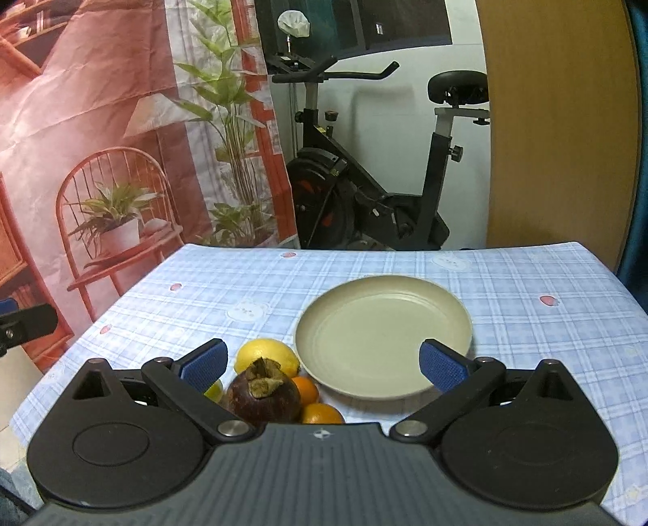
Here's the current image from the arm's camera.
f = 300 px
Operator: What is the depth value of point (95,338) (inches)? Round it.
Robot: 16 inches
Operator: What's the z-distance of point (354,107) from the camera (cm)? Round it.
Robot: 123 centimeters
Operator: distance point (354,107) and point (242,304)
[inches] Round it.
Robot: 45 inches
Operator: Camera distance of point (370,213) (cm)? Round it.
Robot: 113 centimeters
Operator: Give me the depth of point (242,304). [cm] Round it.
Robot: 43 centimeters
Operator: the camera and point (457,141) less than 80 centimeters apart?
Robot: Nope
